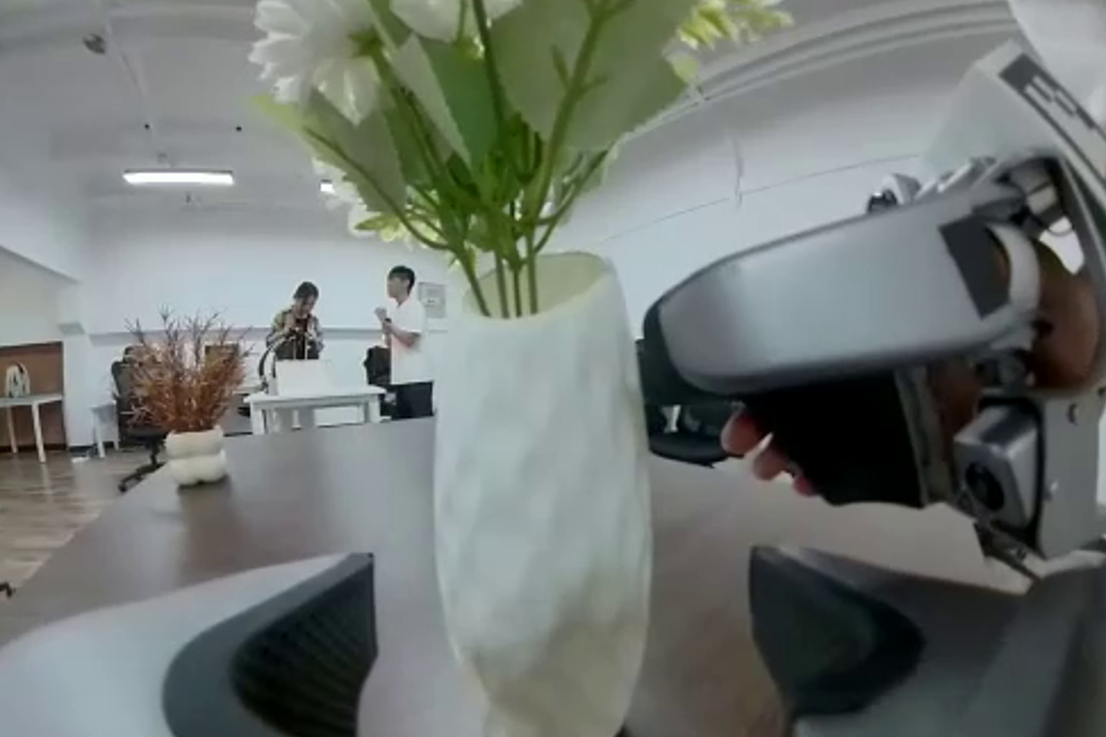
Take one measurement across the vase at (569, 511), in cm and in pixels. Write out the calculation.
Real span ≈ 6.2 cm
Endpoints: (435, 511), (649, 511)
Span in the image = 649 − 435 = 214 px
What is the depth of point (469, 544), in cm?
8.9
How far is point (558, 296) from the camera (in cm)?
10.4
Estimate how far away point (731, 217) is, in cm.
218.2
